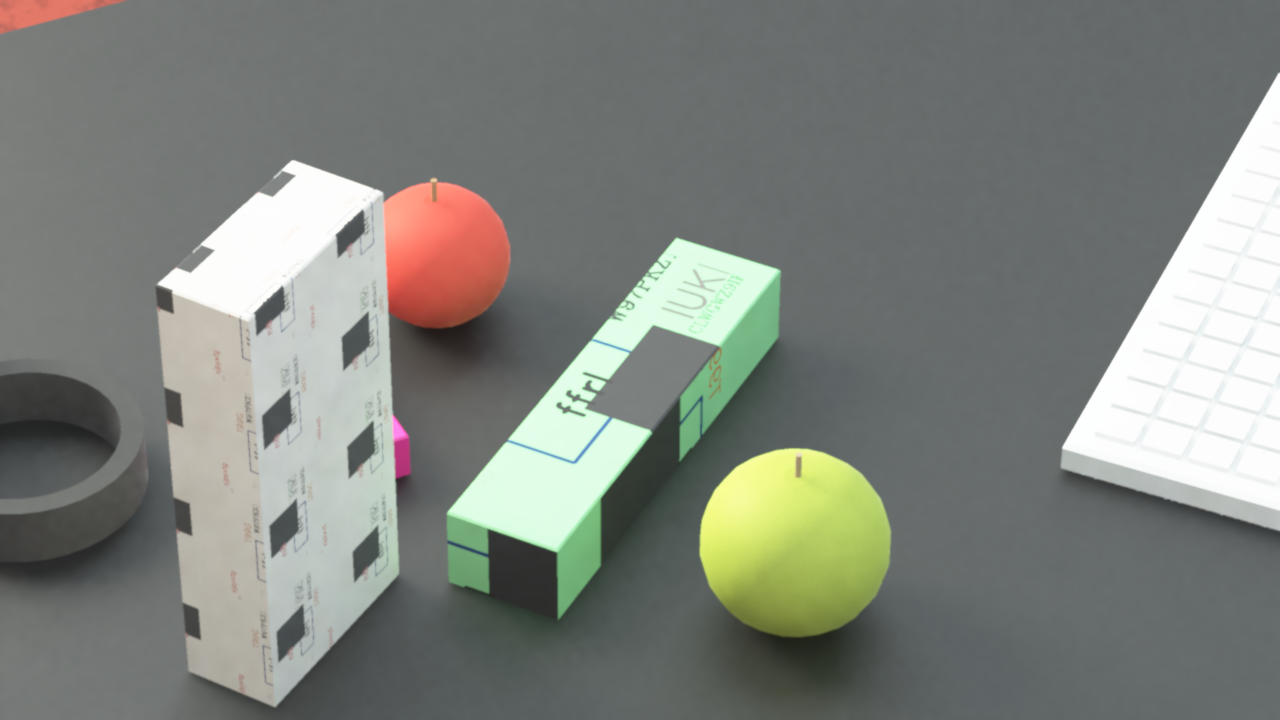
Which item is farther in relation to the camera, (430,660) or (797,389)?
(797,389)

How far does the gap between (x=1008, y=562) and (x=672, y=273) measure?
18.7cm

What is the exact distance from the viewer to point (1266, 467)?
1.575m

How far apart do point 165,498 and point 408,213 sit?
15.4 cm

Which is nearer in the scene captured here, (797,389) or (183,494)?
(183,494)

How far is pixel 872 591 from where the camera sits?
1.503 meters

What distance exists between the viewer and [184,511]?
1456 mm

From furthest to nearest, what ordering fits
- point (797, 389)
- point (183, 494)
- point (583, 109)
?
point (583, 109)
point (797, 389)
point (183, 494)

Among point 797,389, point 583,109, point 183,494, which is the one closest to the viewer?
point 183,494

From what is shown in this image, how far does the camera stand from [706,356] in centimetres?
159.7

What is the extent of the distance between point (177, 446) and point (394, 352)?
22.9cm

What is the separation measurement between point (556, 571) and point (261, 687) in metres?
0.117

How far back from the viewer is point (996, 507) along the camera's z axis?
158.2cm

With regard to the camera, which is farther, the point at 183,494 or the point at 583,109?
the point at 583,109

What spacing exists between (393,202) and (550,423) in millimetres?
137

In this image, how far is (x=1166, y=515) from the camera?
5.181 feet

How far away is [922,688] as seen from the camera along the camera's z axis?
1503 mm

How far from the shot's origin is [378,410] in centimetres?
148.9

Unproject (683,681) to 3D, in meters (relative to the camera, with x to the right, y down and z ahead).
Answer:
(0.016, 0.118, 1.505)

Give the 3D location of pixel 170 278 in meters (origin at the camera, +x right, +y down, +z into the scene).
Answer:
(-0.160, -0.028, 1.397)

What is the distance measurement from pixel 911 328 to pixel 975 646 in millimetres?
190

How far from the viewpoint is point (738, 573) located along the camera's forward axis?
4.890 ft

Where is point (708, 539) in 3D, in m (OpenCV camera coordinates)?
(0.025, 0.066, 1.503)
